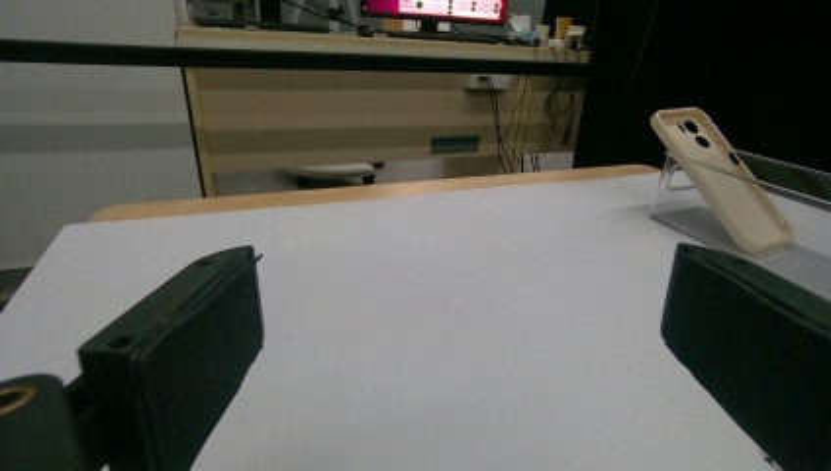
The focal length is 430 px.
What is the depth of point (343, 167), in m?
2.157
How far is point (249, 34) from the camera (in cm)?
120.9
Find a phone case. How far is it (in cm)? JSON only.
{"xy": [757, 226], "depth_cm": 39.2}
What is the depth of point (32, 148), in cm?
113.5
